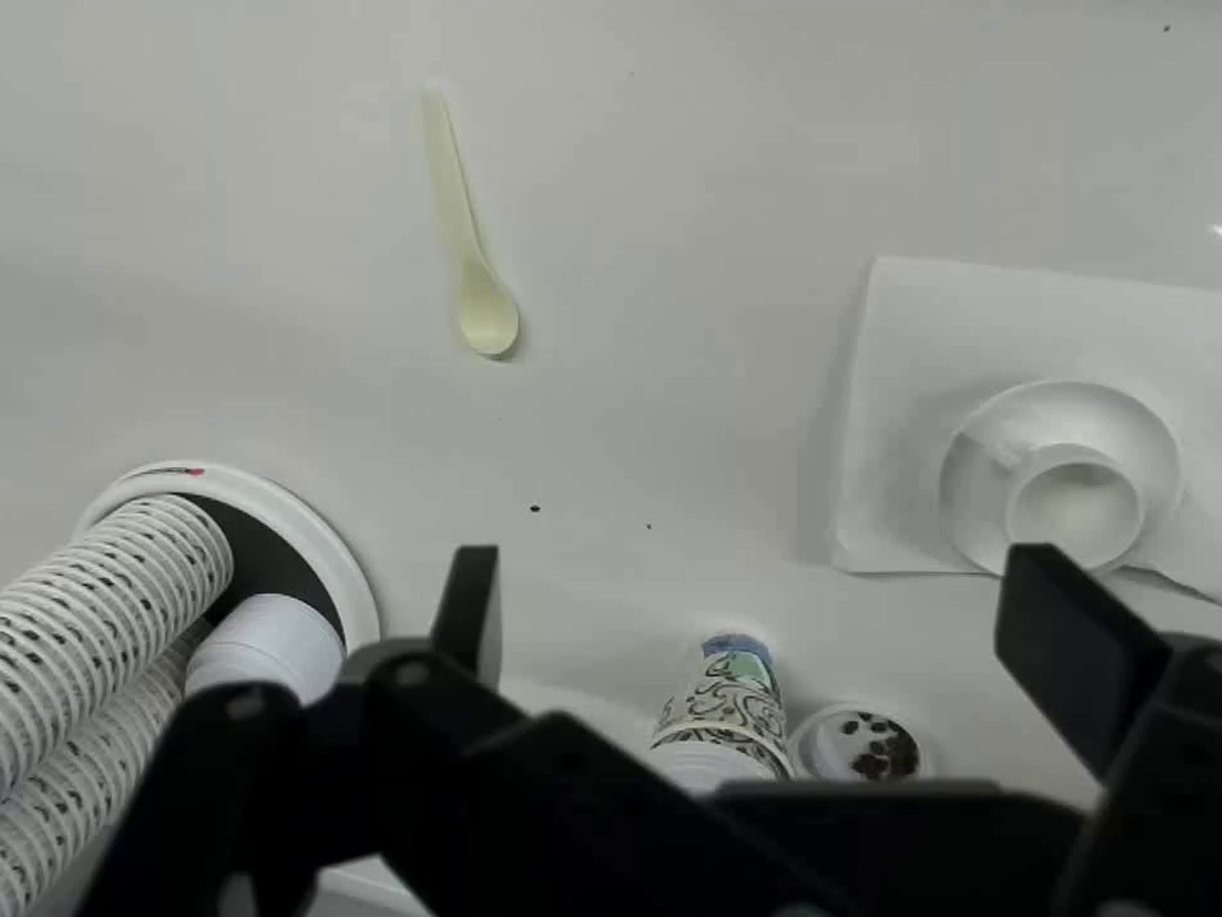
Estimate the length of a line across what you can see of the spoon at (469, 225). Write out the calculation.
Real size ≈ 14.3 cm
Edges: (445, 99), (496, 357)
Size in pixels = sqrt((496 - 445)^2 + (357 - 99)^2) = 263 px
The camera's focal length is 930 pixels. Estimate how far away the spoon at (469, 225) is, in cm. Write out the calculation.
Distance from the camera = focal length * real size / size in pixels = 930 * 14.3 / 263 = 50.6 cm
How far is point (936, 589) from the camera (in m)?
0.55
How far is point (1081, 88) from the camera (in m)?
0.43
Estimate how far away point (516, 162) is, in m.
0.51
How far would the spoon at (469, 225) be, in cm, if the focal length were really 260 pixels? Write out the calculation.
Distance from the camera = focal length * real size / size in pixels = 260 * 14.3 / 263 = 14.1 cm
